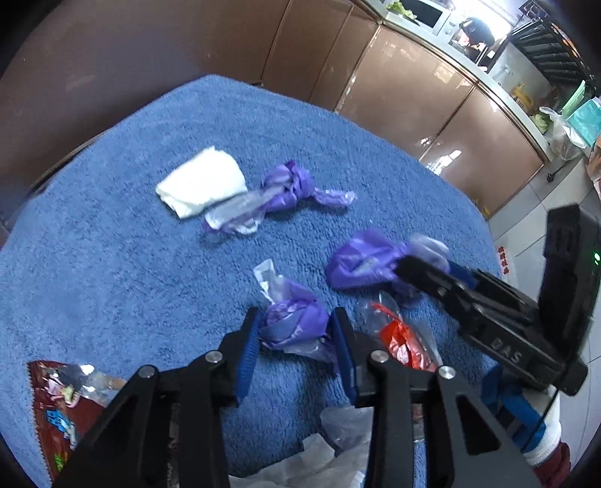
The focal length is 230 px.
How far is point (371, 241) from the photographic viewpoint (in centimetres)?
16.1

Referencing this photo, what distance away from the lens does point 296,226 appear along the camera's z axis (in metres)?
0.180

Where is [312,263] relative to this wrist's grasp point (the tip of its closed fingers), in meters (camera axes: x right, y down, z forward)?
(0.011, -0.027, 0.037)

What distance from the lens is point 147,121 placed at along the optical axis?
0.193 meters

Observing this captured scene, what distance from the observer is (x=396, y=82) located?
0.688 metres

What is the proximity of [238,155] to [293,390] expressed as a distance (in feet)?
0.658

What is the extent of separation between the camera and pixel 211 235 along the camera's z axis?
153 mm

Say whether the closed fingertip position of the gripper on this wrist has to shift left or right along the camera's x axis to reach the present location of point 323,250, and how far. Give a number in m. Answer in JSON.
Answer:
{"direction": "right", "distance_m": 0.020}

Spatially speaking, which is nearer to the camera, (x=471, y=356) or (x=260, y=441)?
(x=260, y=441)

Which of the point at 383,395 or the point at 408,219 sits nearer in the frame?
the point at 383,395

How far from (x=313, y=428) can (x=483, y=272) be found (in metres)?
0.190

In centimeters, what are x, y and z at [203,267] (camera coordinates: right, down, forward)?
(-6.0, 1.0, 14.0)

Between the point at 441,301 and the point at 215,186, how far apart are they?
0.578ft

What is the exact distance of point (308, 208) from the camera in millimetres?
193

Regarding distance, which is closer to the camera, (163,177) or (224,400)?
(224,400)

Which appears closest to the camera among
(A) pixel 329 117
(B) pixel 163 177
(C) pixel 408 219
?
(B) pixel 163 177

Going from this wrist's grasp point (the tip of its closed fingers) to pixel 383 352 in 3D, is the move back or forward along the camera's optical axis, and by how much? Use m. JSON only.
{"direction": "back", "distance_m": 0.054}

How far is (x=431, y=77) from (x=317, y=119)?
77.3cm

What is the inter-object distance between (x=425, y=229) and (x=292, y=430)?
242mm

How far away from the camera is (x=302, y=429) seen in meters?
0.107

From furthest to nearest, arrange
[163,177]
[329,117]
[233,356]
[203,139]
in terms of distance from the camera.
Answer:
[329,117] → [203,139] → [163,177] → [233,356]

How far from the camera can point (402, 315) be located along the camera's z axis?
0.556ft

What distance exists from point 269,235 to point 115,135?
21.5cm

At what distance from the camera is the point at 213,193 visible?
0.517 ft

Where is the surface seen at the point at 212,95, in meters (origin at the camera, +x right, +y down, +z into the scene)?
(-0.118, -0.219, 0.252)

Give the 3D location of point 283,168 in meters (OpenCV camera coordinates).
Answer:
(-0.010, -0.064, 0.167)

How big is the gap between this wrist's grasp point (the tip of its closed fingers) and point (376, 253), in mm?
70
